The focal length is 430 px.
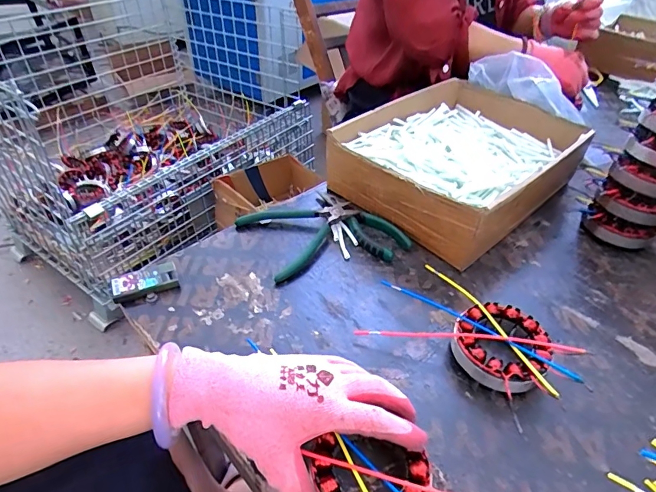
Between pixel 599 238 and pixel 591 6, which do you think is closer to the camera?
pixel 599 238

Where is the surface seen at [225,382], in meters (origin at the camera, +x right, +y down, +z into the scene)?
(-0.068, 0.091, 0.287)

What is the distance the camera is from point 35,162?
964mm

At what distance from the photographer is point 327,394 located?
0.971ft

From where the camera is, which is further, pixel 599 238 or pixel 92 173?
pixel 92 173

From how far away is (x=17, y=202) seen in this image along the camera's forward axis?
1173 millimetres

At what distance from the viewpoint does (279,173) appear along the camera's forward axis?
4.098 ft

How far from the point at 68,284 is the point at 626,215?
4.116ft

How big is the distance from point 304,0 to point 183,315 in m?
0.926

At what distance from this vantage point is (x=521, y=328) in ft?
1.373

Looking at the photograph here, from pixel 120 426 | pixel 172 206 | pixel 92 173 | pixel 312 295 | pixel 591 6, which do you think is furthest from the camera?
pixel 92 173

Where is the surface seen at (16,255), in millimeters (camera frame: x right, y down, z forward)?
(-969, 28, 1347)

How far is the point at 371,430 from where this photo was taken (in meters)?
0.297

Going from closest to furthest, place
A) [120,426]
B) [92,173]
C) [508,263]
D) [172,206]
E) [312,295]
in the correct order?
1. [120,426]
2. [312,295]
3. [508,263]
4. [172,206]
5. [92,173]

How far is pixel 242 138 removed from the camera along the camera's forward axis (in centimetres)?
119.7

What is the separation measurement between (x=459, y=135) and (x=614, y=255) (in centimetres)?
25.5

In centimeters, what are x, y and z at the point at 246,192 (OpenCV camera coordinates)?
(-23.4, -15.4, 123.7)

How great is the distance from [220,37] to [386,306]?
1.279m

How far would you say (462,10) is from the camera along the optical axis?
0.754m

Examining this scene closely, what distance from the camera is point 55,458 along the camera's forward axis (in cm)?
27.9

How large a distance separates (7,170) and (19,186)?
0.168 ft

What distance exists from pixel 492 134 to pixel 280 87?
919 mm
